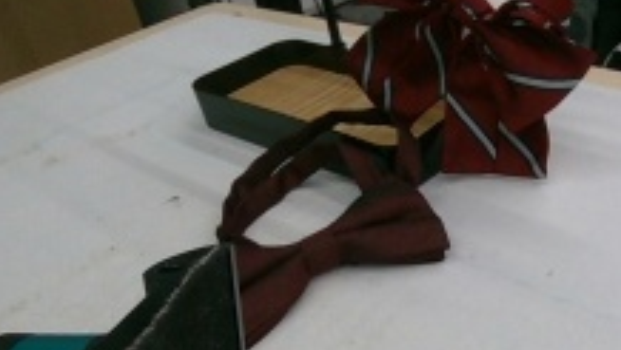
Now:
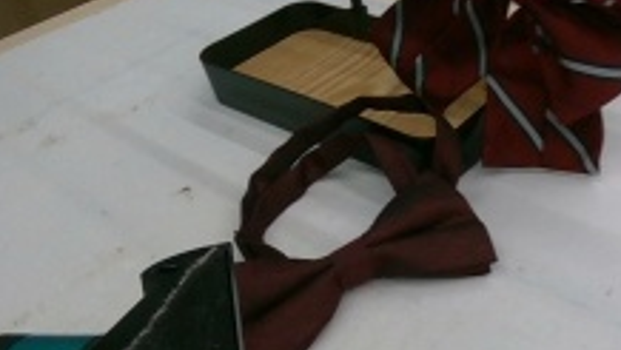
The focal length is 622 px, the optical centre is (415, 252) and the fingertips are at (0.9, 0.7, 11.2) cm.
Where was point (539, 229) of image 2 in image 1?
[491, 223]
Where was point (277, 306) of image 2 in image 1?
[251, 284]
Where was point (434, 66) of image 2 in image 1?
[400, 87]
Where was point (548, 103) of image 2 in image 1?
[499, 115]
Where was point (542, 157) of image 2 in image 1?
[495, 164]
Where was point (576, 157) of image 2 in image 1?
[526, 163]
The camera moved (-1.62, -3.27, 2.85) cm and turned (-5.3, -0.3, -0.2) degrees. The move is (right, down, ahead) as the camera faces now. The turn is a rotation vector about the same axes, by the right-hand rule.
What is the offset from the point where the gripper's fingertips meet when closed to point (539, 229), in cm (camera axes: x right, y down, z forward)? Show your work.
Match in image 1: (491, 223)
Lens distortion: small
With the camera's turn undone = (491, 223) rotated by (5.3, 0.3, 0.2) degrees = (495, 165)
Disparity in y = 165 - 229 = -64 px
Pixels from centre = 165 - 252 = -87 px
Depth = (focal length * move down - pixels from centre * move ahead) / disparity = (622 * (-3.27) - (-87) * 2.85) / (-64) = (-2033.94 - (-247.95)) / (-64) = -1785.99 / (-64) = 27.9 cm
Right of the camera = (x - centre x) * depth / focal length = (539 - 415) * 27.9 / 622 = 5.6 cm
Down from the camera = (y - centre y) * depth / focal length = (229 - 252) * 27.9 / 622 = -1.0 cm
From the fingertips = (right, down, depth) - fingertips = (5.6, -1.0, 27.9) - (0.9, 0.7, 11.2) = (4.7, -1.7, 16.7) cm
Would closing now pinch that exact spot? no
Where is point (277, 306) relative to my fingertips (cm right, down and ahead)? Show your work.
Match in image 1: (251, 284)
Lens distortion: small
With the camera's turn undone = (251, 284) rotated by (5.3, 0.3, 0.2) degrees = (255, 226)
Disparity in y = 226 - 306 = -80 px
Pixels from centre = 226 - 252 = -26 px
Depth = (focal length * move down - pixels from centre * move ahead) / disparity = (622 * (-3.27) - (-26) * 2.85) / (-80) = (-2033.94 - (-74.1)) / (-80) = -1959.84 / (-80) = 24.5 cm
Right of the camera = (x - centre x) * depth / focal length = (277 - 415) * 24.5 / 622 = -5.4 cm
Down from the camera = (y - centre y) * depth / focal length = (306 - 252) * 24.5 / 622 = 2.1 cm
From the fingertips = (right, down, depth) - fingertips = (-5.4, 2.1, 24.5) - (0.9, 0.7, 11.2) = (-6.3, 1.4, 13.3) cm
Would closing now pinch that exact spot? no
